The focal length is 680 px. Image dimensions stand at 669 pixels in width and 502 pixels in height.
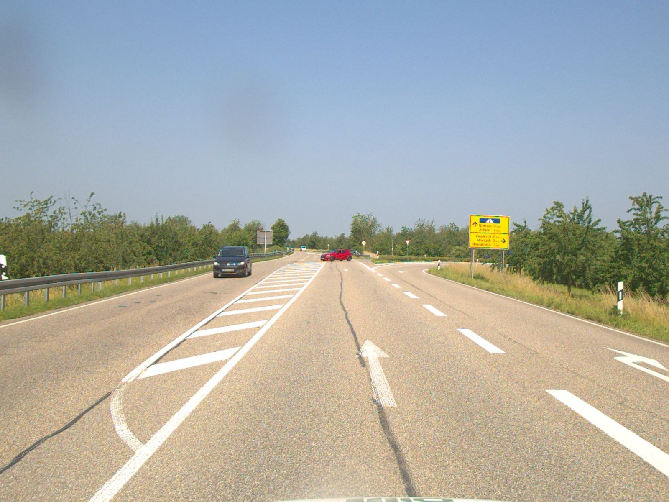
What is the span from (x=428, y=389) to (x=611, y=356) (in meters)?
4.55

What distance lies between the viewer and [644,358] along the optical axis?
1072 centimetres

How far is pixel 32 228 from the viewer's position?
39.7 m

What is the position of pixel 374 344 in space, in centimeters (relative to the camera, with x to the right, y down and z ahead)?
(67, 152, 1149)

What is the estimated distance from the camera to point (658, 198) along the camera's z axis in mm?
36641

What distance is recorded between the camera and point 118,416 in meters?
6.51

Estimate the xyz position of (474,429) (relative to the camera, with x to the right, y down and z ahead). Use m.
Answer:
(1.28, 1.55, 6.12)

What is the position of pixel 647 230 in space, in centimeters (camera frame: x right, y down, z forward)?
(1790, -111, 3795)

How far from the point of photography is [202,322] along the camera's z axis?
48.6 feet

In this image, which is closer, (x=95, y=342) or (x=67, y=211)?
(x=95, y=342)

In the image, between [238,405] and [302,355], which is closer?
[238,405]

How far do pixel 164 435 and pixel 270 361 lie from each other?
3927mm

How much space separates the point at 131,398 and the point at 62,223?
34.6m

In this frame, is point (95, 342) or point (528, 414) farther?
point (95, 342)

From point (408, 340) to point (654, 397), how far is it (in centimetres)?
506

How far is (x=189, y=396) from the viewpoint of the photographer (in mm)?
7319

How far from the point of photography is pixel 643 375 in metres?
8.99

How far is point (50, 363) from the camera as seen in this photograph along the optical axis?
9538mm

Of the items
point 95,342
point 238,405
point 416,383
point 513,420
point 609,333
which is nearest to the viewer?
point 513,420

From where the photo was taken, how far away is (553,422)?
6.32 meters

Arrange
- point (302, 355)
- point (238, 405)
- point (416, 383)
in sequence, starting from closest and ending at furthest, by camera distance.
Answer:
point (238, 405) → point (416, 383) → point (302, 355)

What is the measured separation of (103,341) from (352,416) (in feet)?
22.3

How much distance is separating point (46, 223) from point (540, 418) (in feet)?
130
